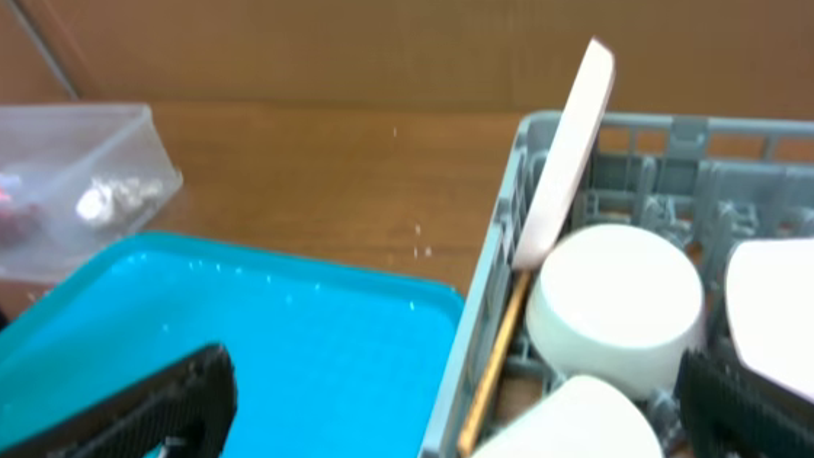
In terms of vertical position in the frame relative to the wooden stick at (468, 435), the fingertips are further up.
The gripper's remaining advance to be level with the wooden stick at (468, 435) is 3.9 in.
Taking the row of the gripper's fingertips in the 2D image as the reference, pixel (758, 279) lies above it.
